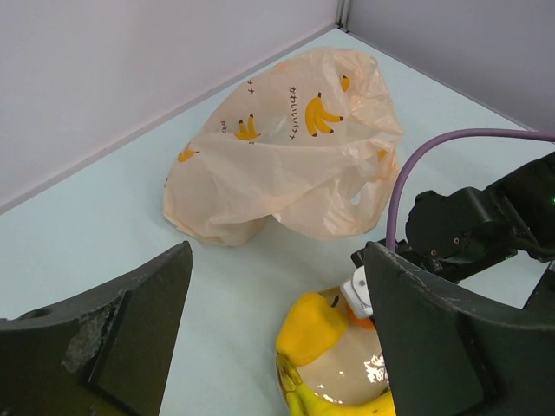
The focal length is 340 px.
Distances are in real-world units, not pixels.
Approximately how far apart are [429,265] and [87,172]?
1.993ft

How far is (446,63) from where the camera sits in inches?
32.52

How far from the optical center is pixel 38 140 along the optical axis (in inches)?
22.48

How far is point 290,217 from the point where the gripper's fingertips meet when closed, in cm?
23.3

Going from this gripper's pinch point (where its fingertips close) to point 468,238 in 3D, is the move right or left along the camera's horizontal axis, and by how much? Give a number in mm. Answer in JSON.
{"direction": "right", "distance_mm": 155}

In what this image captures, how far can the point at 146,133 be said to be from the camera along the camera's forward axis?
2.278ft

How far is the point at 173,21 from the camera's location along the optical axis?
0.61 metres

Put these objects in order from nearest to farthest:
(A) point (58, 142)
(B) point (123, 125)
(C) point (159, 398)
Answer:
(C) point (159, 398)
(A) point (58, 142)
(B) point (123, 125)

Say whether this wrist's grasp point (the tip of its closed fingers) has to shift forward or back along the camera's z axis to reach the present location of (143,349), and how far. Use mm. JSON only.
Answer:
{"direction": "back", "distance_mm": 53}

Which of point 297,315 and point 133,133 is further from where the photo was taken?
point 133,133

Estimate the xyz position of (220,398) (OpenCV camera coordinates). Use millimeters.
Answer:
(-74, 244, 425)

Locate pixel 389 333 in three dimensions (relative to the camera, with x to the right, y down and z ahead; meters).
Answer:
(0.038, 0.043, 0.115)

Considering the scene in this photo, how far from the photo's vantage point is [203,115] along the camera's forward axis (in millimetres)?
727

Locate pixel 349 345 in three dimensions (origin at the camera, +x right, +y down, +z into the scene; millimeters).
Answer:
(96, 188, 456)

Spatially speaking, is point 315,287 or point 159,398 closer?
point 159,398

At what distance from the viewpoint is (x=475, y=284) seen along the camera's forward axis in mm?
515

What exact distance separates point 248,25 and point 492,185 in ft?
2.11

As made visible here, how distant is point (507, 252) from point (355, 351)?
9.38 inches

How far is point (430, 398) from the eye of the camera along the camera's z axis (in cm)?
8.4

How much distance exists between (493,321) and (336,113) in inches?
17.90

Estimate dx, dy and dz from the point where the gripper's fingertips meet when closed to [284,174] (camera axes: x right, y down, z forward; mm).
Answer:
(7, -55, 232)

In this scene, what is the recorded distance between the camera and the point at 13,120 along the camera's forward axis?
0.52 m

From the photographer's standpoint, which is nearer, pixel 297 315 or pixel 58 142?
pixel 297 315

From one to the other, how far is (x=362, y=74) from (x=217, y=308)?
40.8 cm

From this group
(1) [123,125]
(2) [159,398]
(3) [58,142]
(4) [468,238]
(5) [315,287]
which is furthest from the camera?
(1) [123,125]

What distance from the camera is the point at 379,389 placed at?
1.395 ft

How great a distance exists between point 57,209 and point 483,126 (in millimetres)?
857
